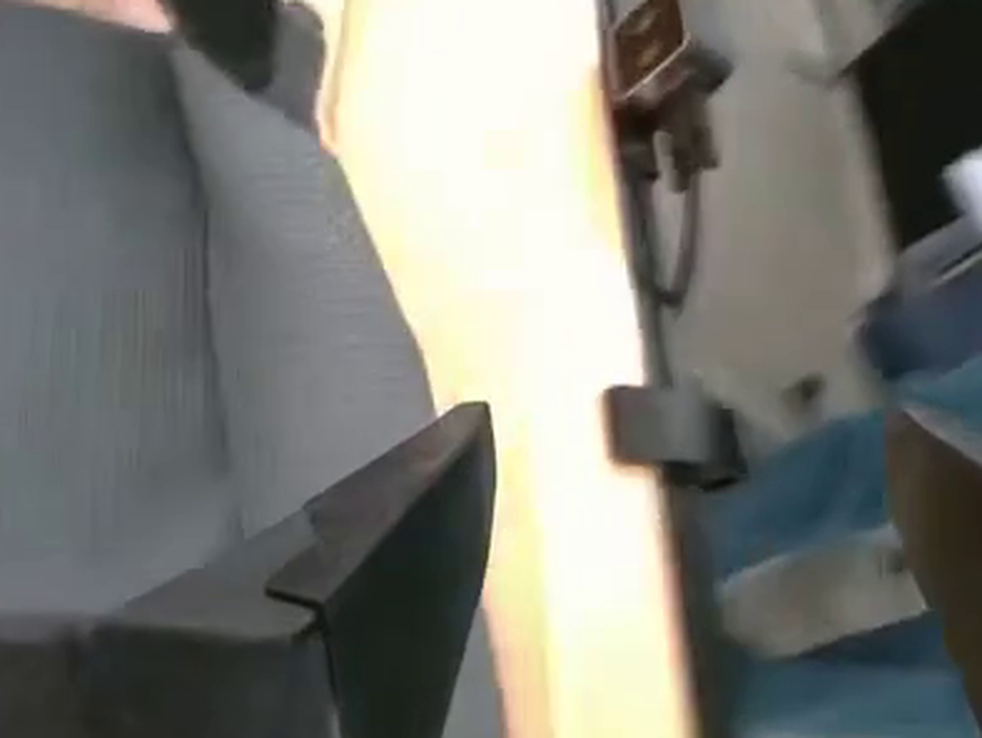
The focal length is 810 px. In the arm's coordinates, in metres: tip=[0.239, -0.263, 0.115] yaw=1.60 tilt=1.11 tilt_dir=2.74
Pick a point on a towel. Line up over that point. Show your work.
Towel: at (31, 248)
Going straight down, the gripper lands at: (290, 630)
Gap right in the picture ~ -0.084 m
Gap up in the picture ~ 0.077 m
Picture right, in the arm's axes = (cos(yaw), sin(yaw)) = (cos(1.60), sin(1.60)) = (-0.029, 1.000)
Picture up, in the arm's axes = (-sin(yaw), cos(yaw)) = (-1.000, -0.029)
Move = gap right * picture right + gap up * picture up = -0.084 * (-0.029, 1.000) + 0.077 * (-1.000, -0.029) = (-0.075, -0.086) m
New position = tip + move = (0.239, -0.263) + (-0.075, -0.086) = (0.164, -0.349) m
Distance to move = sqrt((-0.075)**2 + (-0.086)**2) = 0.114 m
Already lined up (within 0.02 m)? 0.114 >= 0.02, so no
